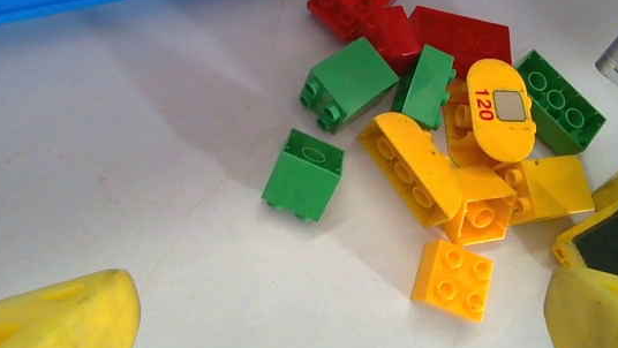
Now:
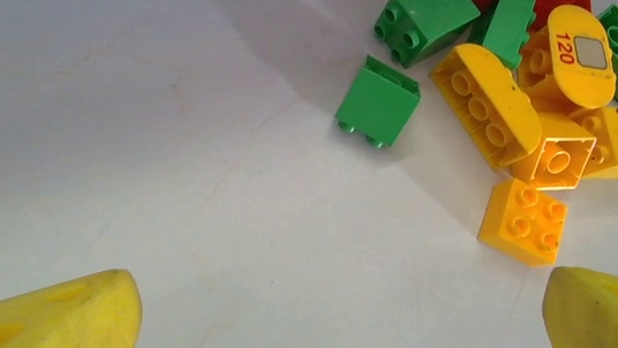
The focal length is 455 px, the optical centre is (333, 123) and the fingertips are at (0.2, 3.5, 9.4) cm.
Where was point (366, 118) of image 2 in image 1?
[291, 197]
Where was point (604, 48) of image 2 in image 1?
[523, 100]
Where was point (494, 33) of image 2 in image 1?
[413, 98]
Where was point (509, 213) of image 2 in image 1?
[435, 277]
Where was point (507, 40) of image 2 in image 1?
[427, 103]
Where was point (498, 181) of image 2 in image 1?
[429, 239]
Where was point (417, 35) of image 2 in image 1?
[337, 108]
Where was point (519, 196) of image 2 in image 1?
[444, 259]
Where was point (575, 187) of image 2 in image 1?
[503, 237]
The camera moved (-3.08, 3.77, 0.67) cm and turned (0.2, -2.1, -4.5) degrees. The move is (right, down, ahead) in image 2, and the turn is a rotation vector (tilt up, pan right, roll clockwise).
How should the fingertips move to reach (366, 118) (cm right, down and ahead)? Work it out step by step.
Same point in image 1: (291, 197)
Lens distortion: small
Corrected for the turn = (291, 197) rotated by (-0.2, 2.1, 4.5) degrees = (302, 196)
Disparity in y = 196 - 118 = 78 px
Pixels from centre = 196 - 123 = 73 px
Depth = (focal length * move down - pixels from centre * move ahead) / disparity = (455 * 3.77 - 73 * 0.67) / 78 = (1715.35 - 48.91) / 78 = 1666.44 / 78 = 21.4 cm
Right of the camera = (x - centre x) * depth / focal length = (366 - 333) * 21.4 / 455 = 1.6 cm
Down from the camera = (y - centre y) * depth / focal length = (118 - 123) * 21.4 / 455 = -0.2 cm
From the fingertips = (right, down, depth) - fingertips = (1.6, -0.2, 21.4) - (0.2, 3.5, 9.4) = (1.4, -3.7, 12.0) cm
Between the fingers? no
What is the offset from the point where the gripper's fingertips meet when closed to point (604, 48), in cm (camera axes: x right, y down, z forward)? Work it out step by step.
Same point in image 1: (523, 100)
Lens distortion: small
Corrected for the turn = (523, 100) rotated by (-0.2, 2.1, 4.5) degrees = (544, 117)
Disparity in y = 117 - 48 = 69 px
Pixels from centre = 117 - 123 = -6 px
Depth = (focal length * move down - pixels from centre * move ahead) / disparity = (455 * 3.77 - (-6) * 0.67) / 69 = (1715.35 - (-4.02)) / 69 = 1719.37 / 69 = 24.9 cm
Right of the camera: about 15.0 cm
Down from the camera: about -4.1 cm
From the fingertips = (right, down, depth) - fingertips = (15.0, -4.1, 24.9) - (0.2, 3.5, 9.4) = (14.8, -7.6, 15.5) cm
Between the fingers? no
